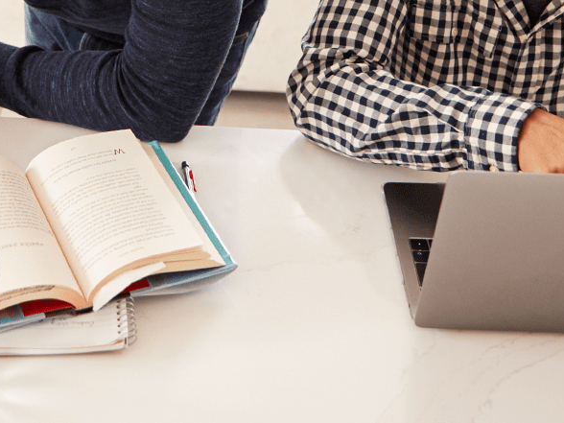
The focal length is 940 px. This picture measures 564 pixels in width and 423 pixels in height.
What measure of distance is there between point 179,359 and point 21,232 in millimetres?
164

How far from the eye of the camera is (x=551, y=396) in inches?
26.7

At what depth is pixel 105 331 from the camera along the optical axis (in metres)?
0.67

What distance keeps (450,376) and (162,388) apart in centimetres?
20

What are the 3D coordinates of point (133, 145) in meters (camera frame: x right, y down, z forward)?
(-0.14, -0.06, 0.84)

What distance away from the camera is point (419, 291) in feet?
2.48

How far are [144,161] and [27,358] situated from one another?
236 mm

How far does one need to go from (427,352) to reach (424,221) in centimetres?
19

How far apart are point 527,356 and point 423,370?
8 cm

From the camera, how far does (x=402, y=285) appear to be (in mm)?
783

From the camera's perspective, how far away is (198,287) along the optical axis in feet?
2.43

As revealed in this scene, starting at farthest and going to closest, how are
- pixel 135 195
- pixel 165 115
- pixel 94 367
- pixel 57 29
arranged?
1. pixel 57 29
2. pixel 165 115
3. pixel 135 195
4. pixel 94 367

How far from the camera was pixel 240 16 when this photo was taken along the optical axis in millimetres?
1014

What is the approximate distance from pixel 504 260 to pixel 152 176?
0.98 ft

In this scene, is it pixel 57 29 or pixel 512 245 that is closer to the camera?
pixel 512 245

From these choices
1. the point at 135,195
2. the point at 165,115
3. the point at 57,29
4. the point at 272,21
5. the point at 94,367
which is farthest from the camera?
the point at 272,21

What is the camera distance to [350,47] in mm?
1036

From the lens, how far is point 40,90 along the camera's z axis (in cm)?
99

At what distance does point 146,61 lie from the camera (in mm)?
911

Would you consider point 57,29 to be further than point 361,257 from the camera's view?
Yes

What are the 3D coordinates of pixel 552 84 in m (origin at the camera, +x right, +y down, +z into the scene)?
(0.31, -0.15, 1.15)

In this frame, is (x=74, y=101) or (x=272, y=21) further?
(x=272, y=21)

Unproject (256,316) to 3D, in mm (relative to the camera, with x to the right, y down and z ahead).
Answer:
(-21, 79, 719)
